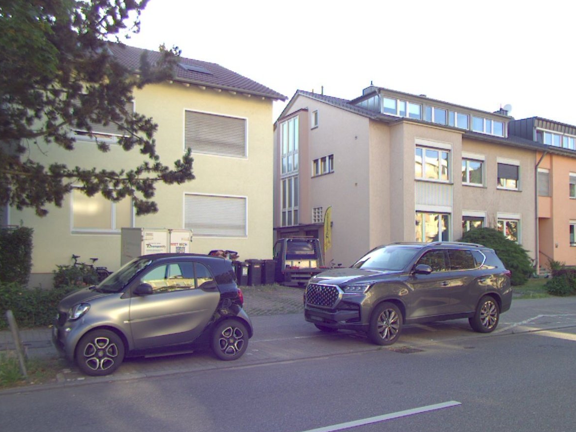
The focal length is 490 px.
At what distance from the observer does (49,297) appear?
9.75 meters

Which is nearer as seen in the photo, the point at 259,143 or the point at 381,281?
the point at 381,281

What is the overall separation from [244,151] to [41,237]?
8336 millimetres

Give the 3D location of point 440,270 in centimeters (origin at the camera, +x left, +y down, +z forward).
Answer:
(-302, 103, 960)

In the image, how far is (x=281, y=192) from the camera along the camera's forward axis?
30240 mm

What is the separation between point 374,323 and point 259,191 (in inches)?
500

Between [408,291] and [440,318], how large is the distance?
2794 mm

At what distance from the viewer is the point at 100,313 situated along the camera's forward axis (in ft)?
20.7

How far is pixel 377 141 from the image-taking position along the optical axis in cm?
2403

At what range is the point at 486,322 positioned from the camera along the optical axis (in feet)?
33.3

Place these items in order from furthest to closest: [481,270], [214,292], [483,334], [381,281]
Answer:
[481,270] > [483,334] > [381,281] > [214,292]

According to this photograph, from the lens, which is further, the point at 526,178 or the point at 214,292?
the point at 526,178

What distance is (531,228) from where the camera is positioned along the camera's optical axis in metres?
30.2

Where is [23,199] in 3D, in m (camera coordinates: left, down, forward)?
(7.64, -0.44, 14.05)

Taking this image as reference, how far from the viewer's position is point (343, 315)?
8470mm

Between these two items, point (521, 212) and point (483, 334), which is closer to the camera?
point (483, 334)

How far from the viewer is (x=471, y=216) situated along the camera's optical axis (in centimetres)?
2818

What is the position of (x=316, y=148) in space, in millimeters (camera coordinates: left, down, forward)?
(-1566, -3593, 27352)

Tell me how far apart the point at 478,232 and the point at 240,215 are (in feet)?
40.1

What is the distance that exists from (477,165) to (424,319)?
19.6m

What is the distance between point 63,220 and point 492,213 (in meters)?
22.8

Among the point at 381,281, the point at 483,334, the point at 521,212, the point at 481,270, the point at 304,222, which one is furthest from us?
the point at 521,212

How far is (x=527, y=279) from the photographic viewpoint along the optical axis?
81.7ft
